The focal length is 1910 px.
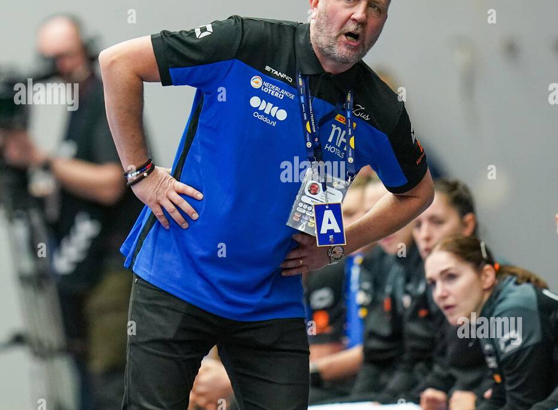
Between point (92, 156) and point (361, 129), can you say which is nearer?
point (361, 129)

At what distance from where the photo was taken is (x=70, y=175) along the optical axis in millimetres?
8533

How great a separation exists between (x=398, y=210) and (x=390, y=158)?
26 cm

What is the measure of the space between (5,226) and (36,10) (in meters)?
0.98

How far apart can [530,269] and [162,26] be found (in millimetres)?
1927

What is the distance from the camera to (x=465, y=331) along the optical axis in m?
7.38

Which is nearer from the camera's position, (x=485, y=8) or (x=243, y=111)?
(x=243, y=111)

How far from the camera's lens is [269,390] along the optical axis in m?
4.43

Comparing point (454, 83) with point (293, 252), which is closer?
point (293, 252)

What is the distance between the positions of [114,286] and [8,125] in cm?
86

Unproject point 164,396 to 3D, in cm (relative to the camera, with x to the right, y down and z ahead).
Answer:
(-26, 43, 433)

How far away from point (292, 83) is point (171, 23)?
12.9ft

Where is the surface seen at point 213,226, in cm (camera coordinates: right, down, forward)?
(-15, 5, 436)

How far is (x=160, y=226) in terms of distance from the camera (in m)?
4.53

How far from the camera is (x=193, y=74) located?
4363 mm

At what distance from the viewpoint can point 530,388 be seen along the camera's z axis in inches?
268

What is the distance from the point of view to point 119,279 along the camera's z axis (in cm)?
859

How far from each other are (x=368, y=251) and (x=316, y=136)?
14.5ft

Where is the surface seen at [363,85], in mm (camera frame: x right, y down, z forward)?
(206, -292, 4668)

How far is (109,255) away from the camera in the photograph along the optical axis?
8.55m

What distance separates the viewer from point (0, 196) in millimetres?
8539
